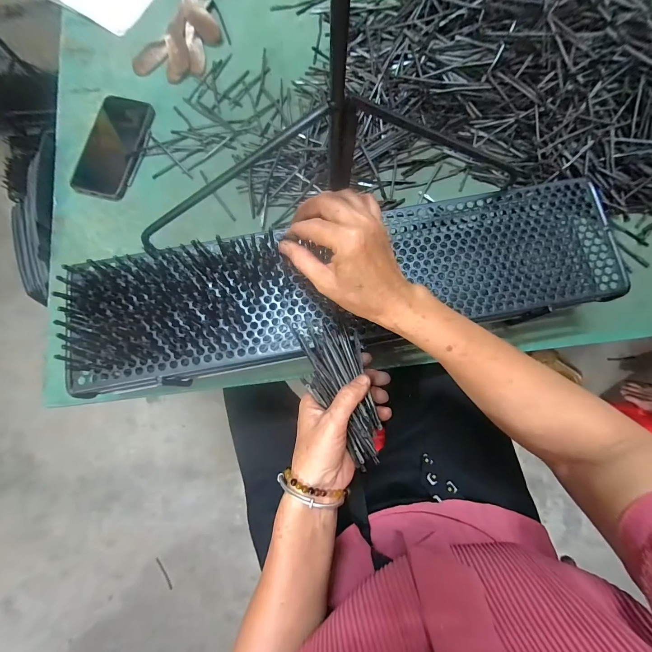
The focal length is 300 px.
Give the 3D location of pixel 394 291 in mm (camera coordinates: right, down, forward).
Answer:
(59, -30, 256)

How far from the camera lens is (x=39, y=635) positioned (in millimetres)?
893

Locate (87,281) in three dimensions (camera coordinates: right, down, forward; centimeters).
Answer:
(-24.1, -4.5, 30.2)

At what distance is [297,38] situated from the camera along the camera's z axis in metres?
0.49

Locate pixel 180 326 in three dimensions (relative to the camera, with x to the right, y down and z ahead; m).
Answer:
(-0.154, 0.000, 0.316)

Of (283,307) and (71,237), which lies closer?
(283,307)

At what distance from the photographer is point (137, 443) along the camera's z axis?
95.1cm

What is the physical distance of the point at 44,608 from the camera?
0.90 metres

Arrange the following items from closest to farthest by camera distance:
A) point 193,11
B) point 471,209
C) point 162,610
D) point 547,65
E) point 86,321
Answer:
point 86,321 → point 471,209 → point 547,65 → point 193,11 → point 162,610

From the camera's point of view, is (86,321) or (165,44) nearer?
(86,321)

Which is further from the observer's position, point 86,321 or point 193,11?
point 193,11

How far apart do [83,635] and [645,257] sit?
1.65m

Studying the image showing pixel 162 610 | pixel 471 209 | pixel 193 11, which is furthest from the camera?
pixel 162 610

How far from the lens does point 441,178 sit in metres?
0.45

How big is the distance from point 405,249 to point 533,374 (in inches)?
6.87

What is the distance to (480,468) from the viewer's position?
1.276 ft

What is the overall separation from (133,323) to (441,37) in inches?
23.28

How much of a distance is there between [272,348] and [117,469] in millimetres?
958

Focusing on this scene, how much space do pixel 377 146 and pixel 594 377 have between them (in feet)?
3.78

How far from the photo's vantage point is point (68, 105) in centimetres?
46.3

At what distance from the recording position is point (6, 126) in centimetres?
102.9

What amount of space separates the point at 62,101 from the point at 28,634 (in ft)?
4.69

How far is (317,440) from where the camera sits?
0.847ft
